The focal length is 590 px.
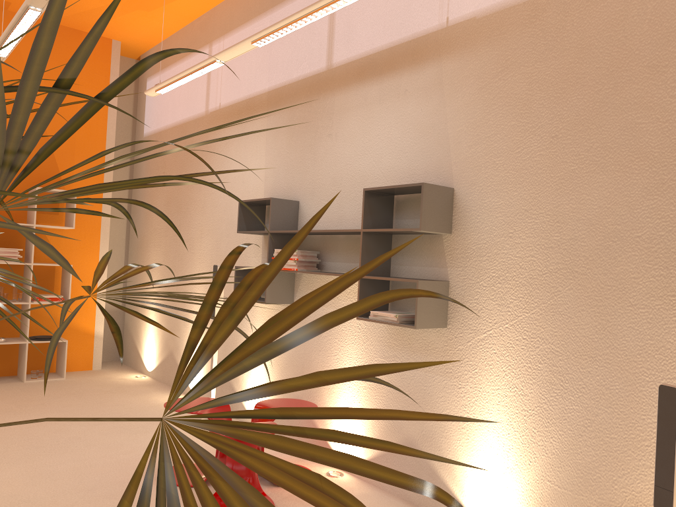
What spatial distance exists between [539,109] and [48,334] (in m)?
5.72

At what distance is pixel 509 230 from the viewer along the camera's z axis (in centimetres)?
301

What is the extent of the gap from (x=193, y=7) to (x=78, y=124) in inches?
211

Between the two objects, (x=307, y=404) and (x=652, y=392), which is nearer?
(x=652, y=392)

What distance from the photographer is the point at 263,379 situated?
15.6 feet

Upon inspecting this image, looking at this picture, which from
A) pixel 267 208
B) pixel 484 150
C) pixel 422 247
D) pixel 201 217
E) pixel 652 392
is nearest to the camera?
pixel 652 392

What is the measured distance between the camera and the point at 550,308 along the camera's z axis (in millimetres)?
2808

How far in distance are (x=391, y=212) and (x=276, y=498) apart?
183cm

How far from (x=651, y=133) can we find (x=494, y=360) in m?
1.31

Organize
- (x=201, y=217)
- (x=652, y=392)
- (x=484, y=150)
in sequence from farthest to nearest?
(x=201, y=217) > (x=484, y=150) > (x=652, y=392)

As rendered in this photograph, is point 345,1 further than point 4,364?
No

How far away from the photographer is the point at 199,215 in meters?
5.81

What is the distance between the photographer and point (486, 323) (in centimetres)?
309

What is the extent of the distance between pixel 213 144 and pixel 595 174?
152 inches

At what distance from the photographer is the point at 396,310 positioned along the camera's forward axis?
3.61 m

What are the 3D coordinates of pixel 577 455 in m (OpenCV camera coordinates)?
(1.09, 0.92, 2.66)

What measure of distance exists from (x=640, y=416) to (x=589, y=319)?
0.45 m

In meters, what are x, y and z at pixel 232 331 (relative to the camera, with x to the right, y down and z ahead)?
(-0.20, 0.15, 1.10)

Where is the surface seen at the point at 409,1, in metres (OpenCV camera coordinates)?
(0.45, -1.58, 3.66)

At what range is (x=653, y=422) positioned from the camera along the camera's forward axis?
2419 millimetres

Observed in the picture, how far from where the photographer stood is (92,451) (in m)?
4.03

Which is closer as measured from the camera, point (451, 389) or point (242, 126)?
point (451, 389)

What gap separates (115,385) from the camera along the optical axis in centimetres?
604
